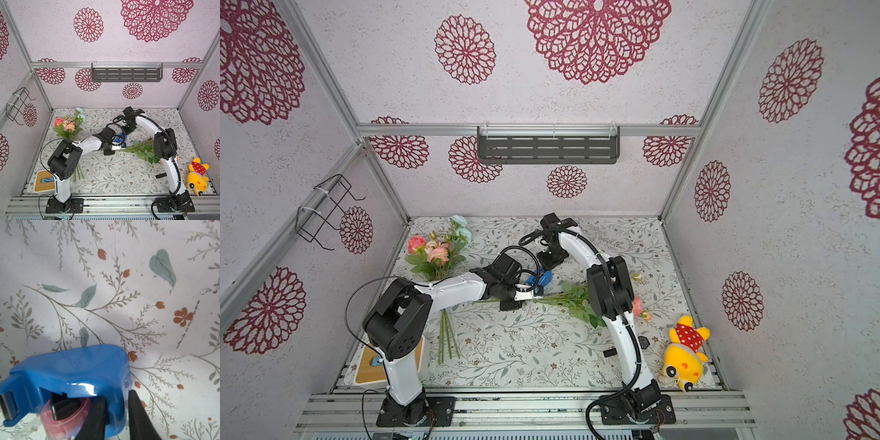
**Question:** Gripper needs to go left or right to reach the blue tape dispenser at x=72, y=370?
**Answer:** left

**Question:** what's the forward distance to the blue tape dispenser at x=72, y=370 from the fingertips along the gripper's axis
**Answer:** 1.2 centimeters

